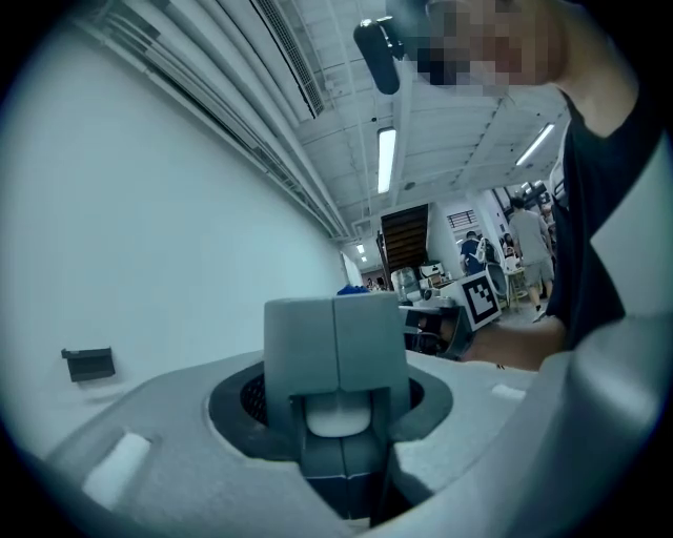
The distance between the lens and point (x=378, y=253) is 4.51 m.
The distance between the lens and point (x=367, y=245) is 4.43 m.
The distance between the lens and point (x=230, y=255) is 0.94 m.
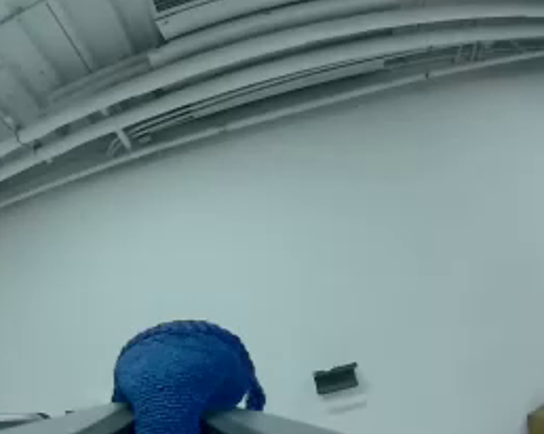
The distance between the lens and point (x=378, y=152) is 1.83 m.
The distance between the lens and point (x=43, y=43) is 1.35 m.
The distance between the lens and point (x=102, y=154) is 1.87 m.
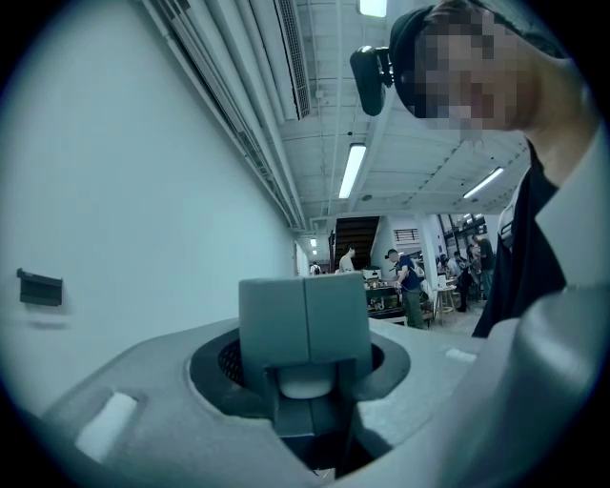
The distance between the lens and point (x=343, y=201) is 3.25 m.
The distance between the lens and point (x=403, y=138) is 1.53 m.
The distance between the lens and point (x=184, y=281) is 0.75 m.
